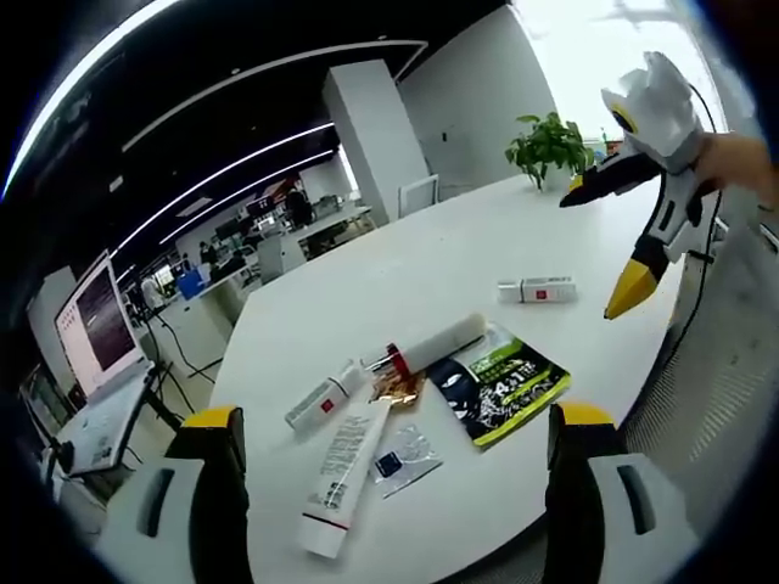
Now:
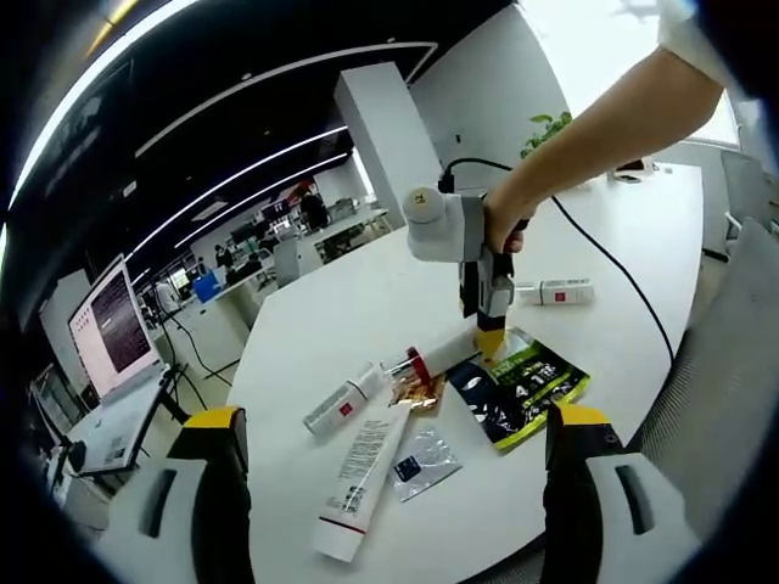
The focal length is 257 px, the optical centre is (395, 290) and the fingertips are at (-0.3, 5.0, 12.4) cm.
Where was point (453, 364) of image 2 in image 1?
[433, 361]
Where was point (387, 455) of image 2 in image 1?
[368, 451]
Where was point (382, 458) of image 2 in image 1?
[363, 454]
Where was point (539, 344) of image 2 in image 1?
[520, 342]
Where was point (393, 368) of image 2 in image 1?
[373, 364]
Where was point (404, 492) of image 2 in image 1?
[386, 488]
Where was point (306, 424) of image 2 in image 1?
[287, 420]
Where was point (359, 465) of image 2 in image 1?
[340, 461]
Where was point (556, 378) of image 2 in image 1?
[536, 376]
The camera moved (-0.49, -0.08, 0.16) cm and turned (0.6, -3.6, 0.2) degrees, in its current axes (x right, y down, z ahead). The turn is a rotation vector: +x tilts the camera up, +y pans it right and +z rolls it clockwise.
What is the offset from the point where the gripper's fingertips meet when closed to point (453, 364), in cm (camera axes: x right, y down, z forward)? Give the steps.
Match in image 1: (433, 361)
Lens distortion: small
Without the rotation = (433, 361) rotated by (-0.6, 3.6, -0.2) degrees = (450, 365)
Parallax in x = 450 − 453 = -3 px, too small to triangulate
Depth by eye ≈ 29.9 cm
Right of the camera ≈ 7.1 cm
Down from the camera ≈ 9.0 cm
Offset = (right, down, depth) − fingertips = (7.1, 9.0, 29.9) − (-0.3, 5.0, 12.4) = (7.4, 4.0, 17.5) cm
Would closing now pinch that exact spot? no
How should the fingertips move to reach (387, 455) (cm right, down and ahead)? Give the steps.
Match in image 1: (368, 451)
Lens distortion: too large to triangulate
Depth by eye ≈ 20.7 cm
Right of the camera ≈ -0.7 cm
Down from the camera ≈ 15.6 cm
Offset = (right, down, depth) − fingertips = (-0.7, 15.6, 20.7) − (-0.3, 5.0, 12.4) = (-0.4, 10.6, 8.3) cm
Would closing now pinch that exact spot? no
